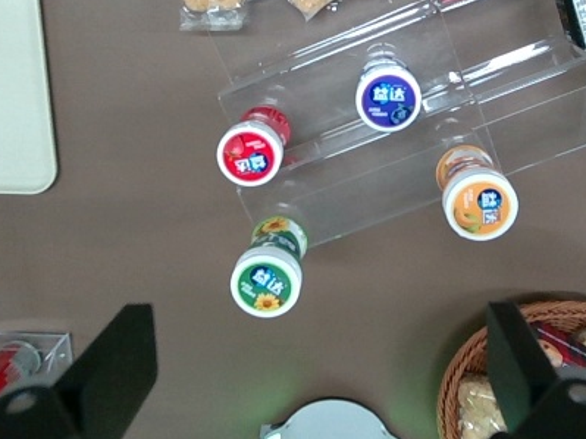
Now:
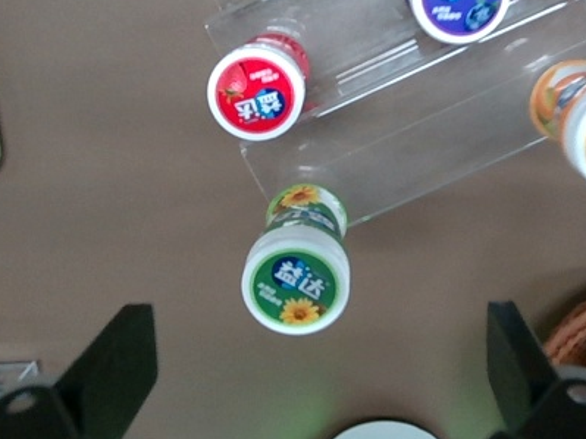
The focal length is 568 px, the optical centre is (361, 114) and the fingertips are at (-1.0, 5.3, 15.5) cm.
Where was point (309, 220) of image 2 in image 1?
[278, 243]
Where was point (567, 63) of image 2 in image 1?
[461, 147]
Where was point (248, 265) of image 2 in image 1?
[236, 269]
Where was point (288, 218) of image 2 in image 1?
[265, 240]
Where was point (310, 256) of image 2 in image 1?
[276, 267]
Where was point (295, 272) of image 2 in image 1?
[266, 276]
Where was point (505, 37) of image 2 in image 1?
[421, 126]
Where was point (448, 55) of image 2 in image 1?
[380, 136]
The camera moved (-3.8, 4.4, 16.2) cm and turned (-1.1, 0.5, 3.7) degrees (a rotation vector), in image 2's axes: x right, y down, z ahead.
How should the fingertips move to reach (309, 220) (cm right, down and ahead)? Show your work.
Same point in image 1: (278, 243)
Lens distortion: small
Corrected for the turn = (278, 243) rotated by (1.1, -0.5, -3.7) degrees = (281, 237)
Parallax in x = 281 - 309 = -28 px
Pixels from centre = 281 - 361 = -80 px
Depth = (focal length × move right - pixels from centre × move ahead) / parallax = (568 × (-3.8) - (-80) × 16.2) / (-28) = (-2158.4 - (-1296)) / (-28) = -862.4 / (-28) = 30.8 cm
Right of the camera = (x - centre x) × depth / focal length = (309 - 361) × 30.8 / 568 = -2.8 cm
Down from the camera = (y - centre y) × depth / focal length = (220 - 114) × 30.8 / 568 = 5.7 cm
Offset = (right, down, depth) - fingertips = (-2.8, 5.7, 30.8) - (-1.0, 5.3, 15.5) = (-1.8, 0.4, 15.3) cm
Between the fingers? no
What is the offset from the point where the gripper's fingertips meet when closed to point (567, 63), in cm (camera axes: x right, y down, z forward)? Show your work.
Same point in image 1: (461, 147)
Lens distortion: small
Corrected for the turn = (461, 147) rotated by (1.1, -0.5, -3.7) degrees = (457, 130)
Parallax in x = 457 - 567 = -110 px
Pixels from centre = 457 - 361 = 96 px
Depth = (focal length × move right - pixels from centre × move ahead) / parallax = (568 × (-3.8) - 96 × 16.2) / (-110) = (-2158.4 - 1555.2) / (-110) = -3713.6 / (-110) = 33.8 cm
Right of the camera = (x - centre x) × depth / focal length = (567 - 361) × 33.8 / 568 = 12.3 cm
Down from the camera = (y - centre y) × depth / focal length = (63 - 114) × 33.8 / 568 = -3.0 cm
Offset = (right, down, depth) - fingertips = (12.3, -3.0, 33.8) - (-1.0, 5.3, 15.5) = (13.3, -8.3, 18.3) cm
Between the fingers? no
